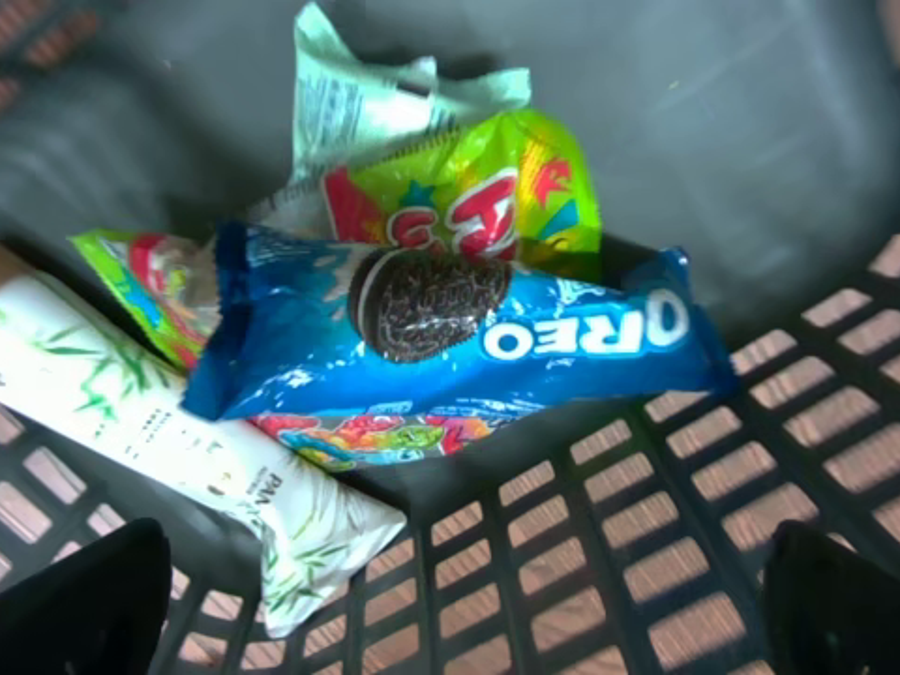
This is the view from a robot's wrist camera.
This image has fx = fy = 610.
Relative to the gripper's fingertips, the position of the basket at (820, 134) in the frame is higher.
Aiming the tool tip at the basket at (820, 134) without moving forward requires 14.2cm to the right and 4.1cm up.
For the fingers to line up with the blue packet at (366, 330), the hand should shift 2.5cm to the left.
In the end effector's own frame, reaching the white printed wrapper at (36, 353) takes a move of 14.8cm to the left, 2.6cm down and 11.8cm forward.
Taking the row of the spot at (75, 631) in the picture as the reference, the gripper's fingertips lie above it.
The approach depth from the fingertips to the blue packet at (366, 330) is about 8.3cm.
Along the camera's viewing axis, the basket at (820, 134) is 23.6cm out.
